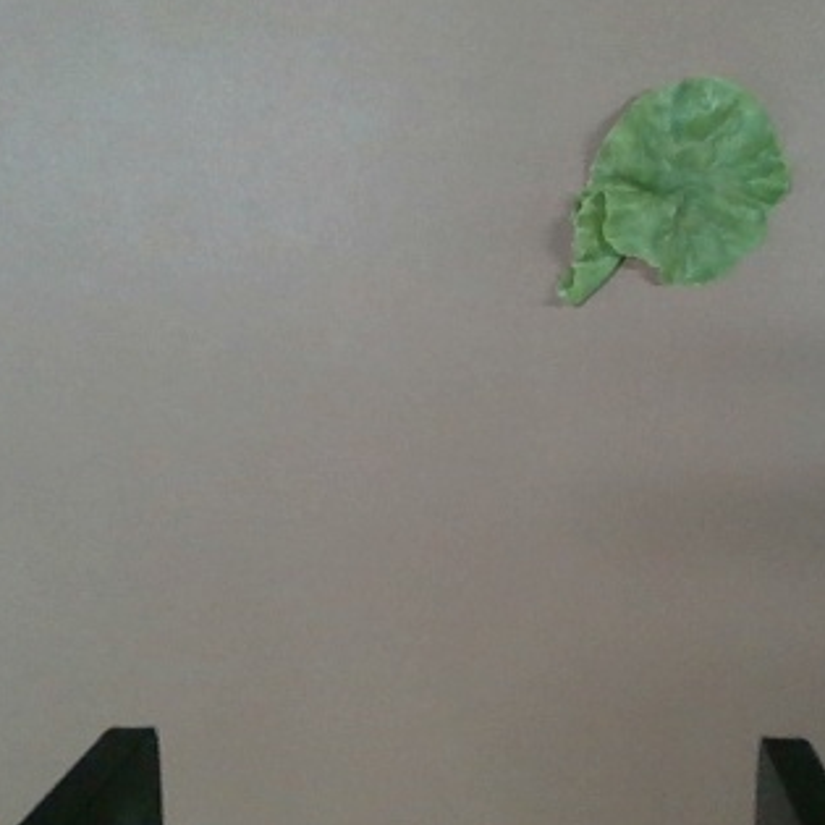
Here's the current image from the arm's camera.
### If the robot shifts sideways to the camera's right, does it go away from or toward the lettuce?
toward

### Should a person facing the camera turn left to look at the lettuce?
yes

